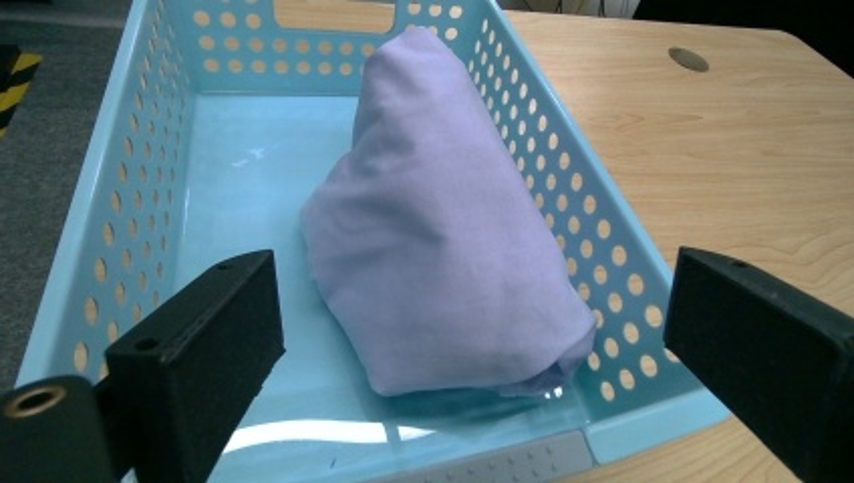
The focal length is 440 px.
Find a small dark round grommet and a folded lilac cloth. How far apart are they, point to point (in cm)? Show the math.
Small dark round grommet: at (689, 59), depth ≈ 49.7 cm
Folded lilac cloth: at (444, 242), depth ≈ 16.8 cm
Gap in the image plane ≈ 36.2 cm
Depth gap = 49.7 - 16.8 = 32.9 cm
Total distance = sqrt(gap in the image plane^2 + depth gap^2) = sqrt(36.2^2 + 32.9^2) = 48.9 cm
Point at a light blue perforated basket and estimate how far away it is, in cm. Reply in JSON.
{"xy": [129, 172], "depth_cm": 17.5}
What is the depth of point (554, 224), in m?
0.236
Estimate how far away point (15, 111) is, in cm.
104.6
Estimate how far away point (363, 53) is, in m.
0.312
